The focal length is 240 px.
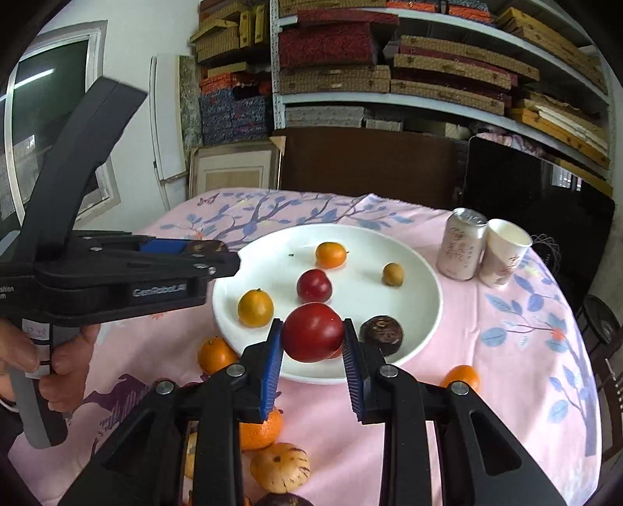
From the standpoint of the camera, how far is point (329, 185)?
111.2cm

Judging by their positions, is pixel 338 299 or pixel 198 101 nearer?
pixel 338 299

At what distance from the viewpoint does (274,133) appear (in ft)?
3.592

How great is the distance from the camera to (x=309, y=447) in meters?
0.147

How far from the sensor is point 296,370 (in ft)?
0.648

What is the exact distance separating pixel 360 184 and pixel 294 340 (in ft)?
3.470

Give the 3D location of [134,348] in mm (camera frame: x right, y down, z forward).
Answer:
(-212, 99, 215)

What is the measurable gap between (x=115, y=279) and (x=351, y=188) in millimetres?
1108

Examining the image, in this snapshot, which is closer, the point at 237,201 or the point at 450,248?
the point at 450,248

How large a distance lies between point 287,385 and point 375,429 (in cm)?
8.7

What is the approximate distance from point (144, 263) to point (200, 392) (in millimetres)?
53

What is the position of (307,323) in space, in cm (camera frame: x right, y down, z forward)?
(-0.2, 2.7, 10.9)

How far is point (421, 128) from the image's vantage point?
0.926m

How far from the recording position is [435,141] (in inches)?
32.74

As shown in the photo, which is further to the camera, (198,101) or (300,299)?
(198,101)

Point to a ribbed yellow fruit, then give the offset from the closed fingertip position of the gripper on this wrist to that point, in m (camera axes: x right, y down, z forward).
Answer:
(279, 469), offset (-0.022, 0.092, -0.020)

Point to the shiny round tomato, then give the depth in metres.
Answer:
[312, 336], 0.107 metres

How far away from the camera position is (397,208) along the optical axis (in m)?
0.494

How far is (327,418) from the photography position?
0.552 ft
